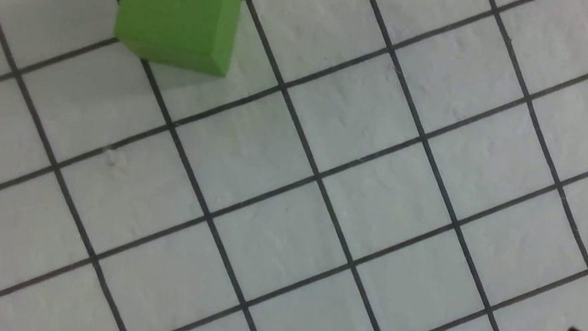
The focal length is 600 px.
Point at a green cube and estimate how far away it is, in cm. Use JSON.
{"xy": [181, 27], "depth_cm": 21.2}
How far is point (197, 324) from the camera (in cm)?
24.5
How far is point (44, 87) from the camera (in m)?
0.241
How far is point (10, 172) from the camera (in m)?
0.239
